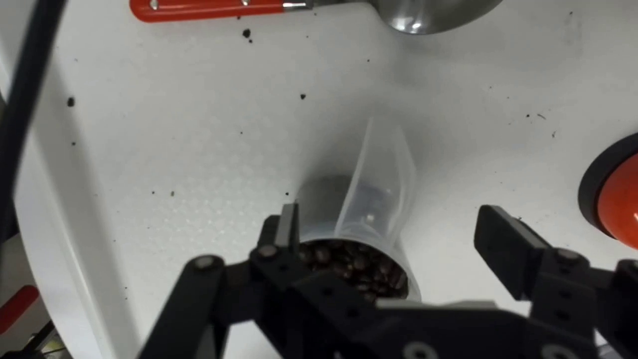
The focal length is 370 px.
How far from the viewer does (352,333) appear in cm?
8.0

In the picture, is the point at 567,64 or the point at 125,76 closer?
the point at 567,64

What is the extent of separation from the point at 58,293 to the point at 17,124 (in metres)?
0.173

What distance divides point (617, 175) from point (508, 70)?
8.4cm

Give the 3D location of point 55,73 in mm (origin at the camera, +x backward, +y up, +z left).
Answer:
(-229, 67, 166)

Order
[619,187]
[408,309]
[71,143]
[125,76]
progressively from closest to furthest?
1. [408,309]
2. [619,187]
3. [125,76]
4. [71,143]

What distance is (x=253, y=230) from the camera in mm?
269

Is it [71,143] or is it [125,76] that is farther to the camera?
[71,143]

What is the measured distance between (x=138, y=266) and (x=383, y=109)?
228 millimetres

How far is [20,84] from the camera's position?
8.77 inches

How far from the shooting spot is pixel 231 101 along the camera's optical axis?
22.7 cm

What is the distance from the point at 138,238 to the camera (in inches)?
11.11

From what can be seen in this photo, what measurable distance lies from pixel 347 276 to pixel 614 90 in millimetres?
182

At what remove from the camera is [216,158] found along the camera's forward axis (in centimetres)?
24.6

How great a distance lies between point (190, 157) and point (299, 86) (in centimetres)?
9.0

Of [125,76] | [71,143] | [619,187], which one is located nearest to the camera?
[619,187]

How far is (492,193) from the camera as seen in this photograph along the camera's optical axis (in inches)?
9.37

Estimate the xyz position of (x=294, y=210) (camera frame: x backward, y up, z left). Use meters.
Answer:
(-0.150, -0.012, 0.011)

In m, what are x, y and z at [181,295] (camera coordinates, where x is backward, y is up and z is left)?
(-0.098, -0.031, 0.037)

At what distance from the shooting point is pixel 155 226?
0.903ft

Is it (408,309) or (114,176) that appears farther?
(114,176)

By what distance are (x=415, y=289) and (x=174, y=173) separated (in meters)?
0.175

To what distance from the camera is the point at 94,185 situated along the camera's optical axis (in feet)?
0.866
